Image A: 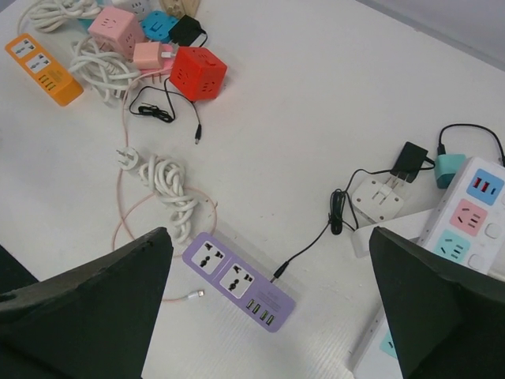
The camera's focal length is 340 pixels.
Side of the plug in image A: left.
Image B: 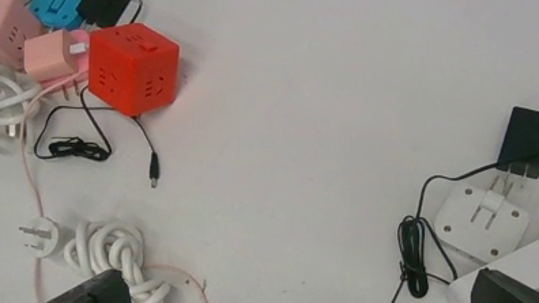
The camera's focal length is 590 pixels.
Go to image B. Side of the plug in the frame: left.
